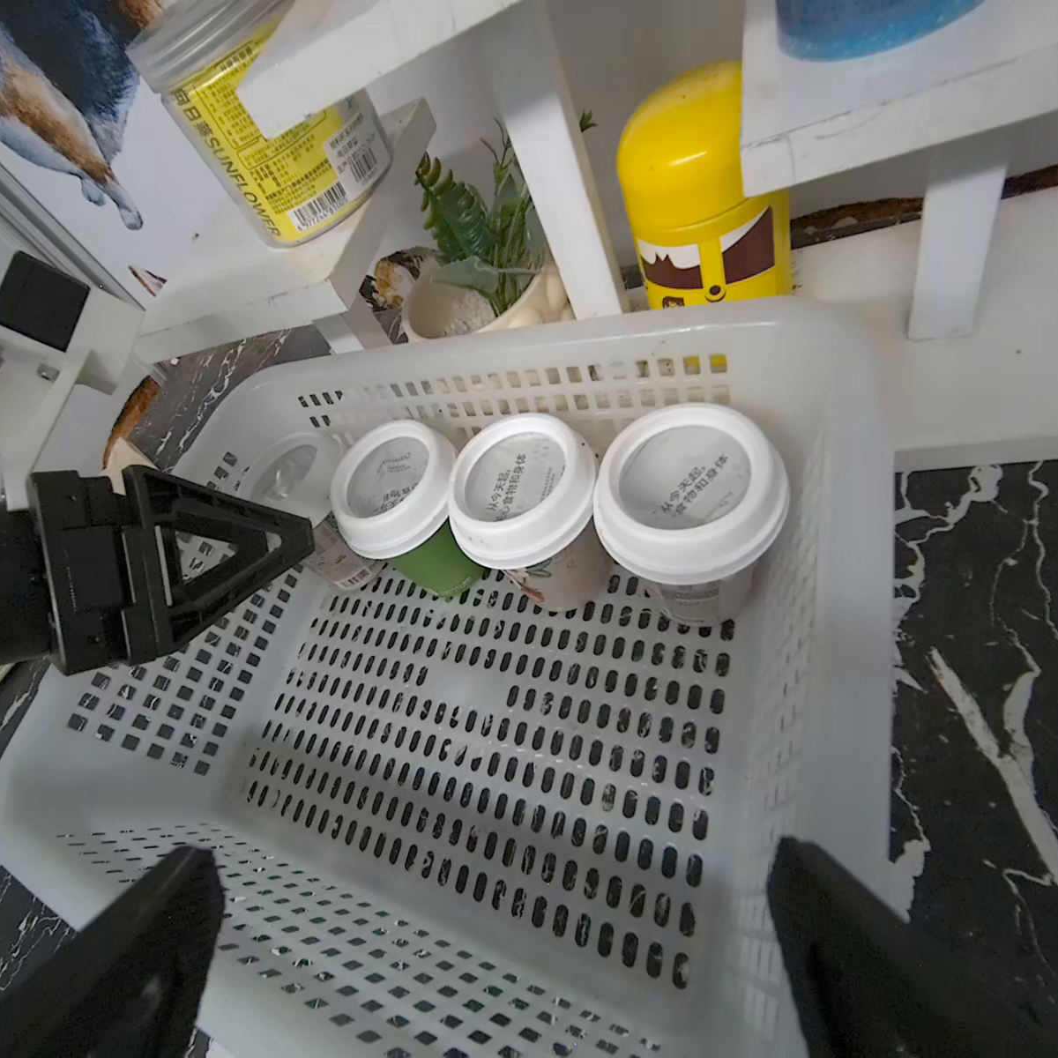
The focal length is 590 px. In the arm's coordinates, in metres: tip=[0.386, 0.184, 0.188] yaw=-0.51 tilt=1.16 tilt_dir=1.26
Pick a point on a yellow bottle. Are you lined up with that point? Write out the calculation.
Yellow bottle: pixel (711, 236)
Where the gripper would land if lowered vertically: (683, 961)
Offset right in the image ≈ 0.075 m
Offset up in the image ≈ 0.248 m
Image right, in the arm's axes = (cos(yaw), sin(yaw)) = (cos(-0.51), sin(-0.51)) = (0.873, -0.488)
Image up, in the arm's axes = (-sin(yaw), cos(yaw)) = (0.488, 0.873)
Move = offset right × image right + offset up × image up = 0.075 × (0.873, -0.488) + 0.248 × (0.488, 0.873) = (0.186, 0.180) m
Target = tip + move = (0.386, 0.184) + (0.186, 0.180) = (0.572, 0.364) m
Length of the move = √(0.186² + 0.180²) = 0.259 m
Lined up (within 0.02 m)? 0.259 ≥ 0.02, so no
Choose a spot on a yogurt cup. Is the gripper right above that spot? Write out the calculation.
Yogurt cup: pixel (694, 490)
Where the gripper would land if lowered vertically: (683, 961)
Offset right in the image ≈ 0.042 m
Offset up in the image ≈ 0.139 m
Image right, in the arm's axes = (cos(yaw), sin(yaw)) = (cos(-0.51), sin(-0.51)) = (0.873, -0.488)
Image up, in the arm's axes = (-sin(yaw), cos(yaw)) = (0.488, 0.873)
Move = offset right × image right + offset up × image up = 0.042 × (0.873, -0.488) + 0.139 × (0.488, 0.873) = (0.104, 0.101) m
Target = tip + move = (0.386, 0.184) + (0.104, 0.101) = (0.490, 0.285) m
Length of the move = √(0.104² + 0.101²) = 0.145 m
Lined up (within 0.02 m)? 0.145 ≥ 0.02, so no
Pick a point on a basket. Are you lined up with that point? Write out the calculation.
Basket: pixel (495, 795)
Where the gripper would land if lowered vertically: (683, 961)
Offset right in the image ≈ -0.074 m
Offset up in the image ≈ 0.061 m
Image right, in the arm's axes = (cos(yaw), sin(yaw)) = (cos(-0.51), sin(-0.51)) = (0.873, -0.488)
Image up, in the arm's axes = (-sin(yaw), cos(yaw)) = (0.488, 0.873)
Move = offset right × image right + offset up × image up = -0.074 × (0.873, -0.488) + 0.061 × (0.488, 0.873) = (-0.035, 0.089) m
Target = tip + move = (0.386, 0.184) + (-0.035, 0.089) = (0.351, 0.273) m
Length of the move = √((-0.035)² + 0.089²) = 0.096 m
Lined up (within 0.02 m)? 0.096 ≥ 0.02, so no
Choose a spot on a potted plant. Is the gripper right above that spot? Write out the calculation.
Potted plant: pixel (495, 288)
Where the gripper would land if lowered vertically: (683, 961)
Offset right in the image ≈ -0.034 m
Offset up in the image ≈ 0.284 m
Image right, in the arm's axes = (cos(yaw), sin(yaw)) = (cos(-0.51), sin(-0.51)) = (0.873, -0.488)
Image up, in the arm's axes = (-sin(yaw), cos(yaw)) = (0.488, 0.873)
Move = offset right × image right + offset up × image up = -0.034 × (0.873, -0.488) + 0.284 × (0.488, 0.873) = (0.109, 0.265) m
Target = tip + move = (0.386, 0.184) + (0.109, 0.265) = (0.495, 0.449) m
Length of the move = √(0.109² + 0.265²) = 0.287 m
Lined up (within 0.02 m)? 0.287 ≥ 0.02, so no
